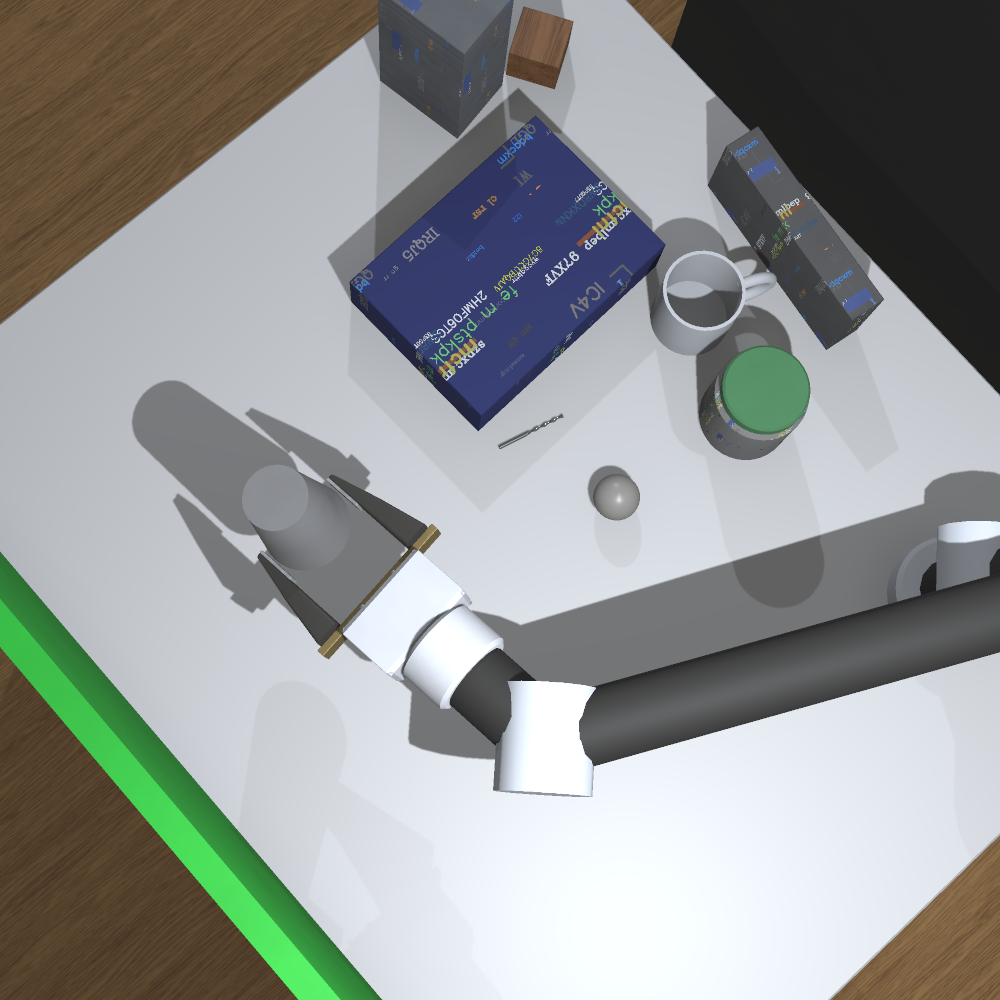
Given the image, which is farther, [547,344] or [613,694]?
[547,344]

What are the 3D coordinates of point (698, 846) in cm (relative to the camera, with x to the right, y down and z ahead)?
(16.5, 28.8, 144.6)

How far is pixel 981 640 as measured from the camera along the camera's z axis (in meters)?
1.239

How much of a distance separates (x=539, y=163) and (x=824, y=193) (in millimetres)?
977

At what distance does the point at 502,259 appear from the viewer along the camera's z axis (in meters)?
1.472

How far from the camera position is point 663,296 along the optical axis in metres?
1.456

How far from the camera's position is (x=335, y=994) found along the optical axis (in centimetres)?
111.8

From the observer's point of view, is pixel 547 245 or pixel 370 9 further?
pixel 370 9

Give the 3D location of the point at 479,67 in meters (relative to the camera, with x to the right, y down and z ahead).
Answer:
(-0.017, -0.361, 1.452)

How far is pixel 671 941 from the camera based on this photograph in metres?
1.430

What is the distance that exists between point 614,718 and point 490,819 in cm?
25.4

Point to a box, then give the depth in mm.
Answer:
[506, 272], 1470 mm

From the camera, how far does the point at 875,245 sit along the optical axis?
2.354 m

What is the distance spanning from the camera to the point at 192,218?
60.02 inches

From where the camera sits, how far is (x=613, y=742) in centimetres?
123.1

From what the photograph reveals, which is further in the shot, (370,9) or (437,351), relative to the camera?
(370,9)

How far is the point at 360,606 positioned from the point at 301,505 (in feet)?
0.281

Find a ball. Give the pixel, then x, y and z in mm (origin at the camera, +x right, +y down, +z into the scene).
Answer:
[616, 497], at (98, -2, 1458)

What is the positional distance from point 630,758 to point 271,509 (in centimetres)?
39.3
